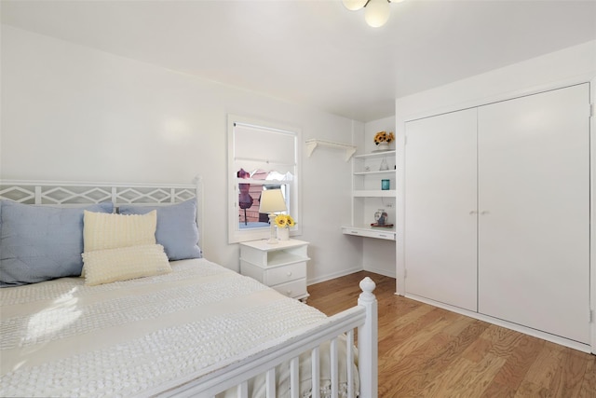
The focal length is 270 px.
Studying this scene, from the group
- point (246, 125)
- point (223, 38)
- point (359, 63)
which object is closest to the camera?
point (223, 38)

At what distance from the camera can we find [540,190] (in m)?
2.16

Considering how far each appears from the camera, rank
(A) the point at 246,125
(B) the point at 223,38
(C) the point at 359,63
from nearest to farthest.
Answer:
1. (B) the point at 223,38
2. (C) the point at 359,63
3. (A) the point at 246,125

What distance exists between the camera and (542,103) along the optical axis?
2.16 m

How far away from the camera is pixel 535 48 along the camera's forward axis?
204 cm

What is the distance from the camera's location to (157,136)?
7.74ft

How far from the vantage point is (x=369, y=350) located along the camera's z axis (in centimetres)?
108

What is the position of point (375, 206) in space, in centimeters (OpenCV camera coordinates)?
(115, 11, 399)

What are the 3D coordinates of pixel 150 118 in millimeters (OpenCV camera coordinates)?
(-1270, -689, 2318)

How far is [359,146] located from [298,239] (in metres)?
1.74

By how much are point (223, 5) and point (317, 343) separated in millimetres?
1835

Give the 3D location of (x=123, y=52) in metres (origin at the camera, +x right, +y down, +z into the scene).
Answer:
(-1.38, -1.15, 2.13)

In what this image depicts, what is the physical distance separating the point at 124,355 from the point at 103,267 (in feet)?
2.97

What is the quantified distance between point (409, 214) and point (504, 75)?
1.52 metres

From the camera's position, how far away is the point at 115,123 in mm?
2156

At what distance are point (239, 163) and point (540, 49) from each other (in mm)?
2734

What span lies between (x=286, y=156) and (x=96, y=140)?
1.85 meters

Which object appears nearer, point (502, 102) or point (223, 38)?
point (223, 38)

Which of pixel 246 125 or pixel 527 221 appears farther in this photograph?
pixel 246 125

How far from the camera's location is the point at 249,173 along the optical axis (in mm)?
2975

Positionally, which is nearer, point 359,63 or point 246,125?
point 359,63

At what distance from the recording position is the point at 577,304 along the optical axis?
2.00 metres

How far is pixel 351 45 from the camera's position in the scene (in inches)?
78.4
